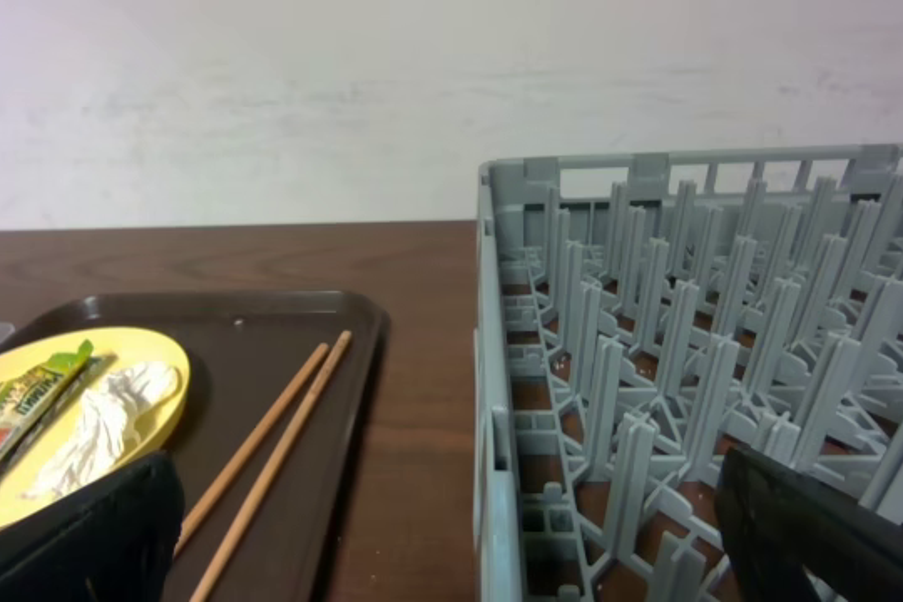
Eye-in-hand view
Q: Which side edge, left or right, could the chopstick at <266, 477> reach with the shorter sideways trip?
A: left
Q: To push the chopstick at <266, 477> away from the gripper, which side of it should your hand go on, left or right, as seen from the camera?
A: right
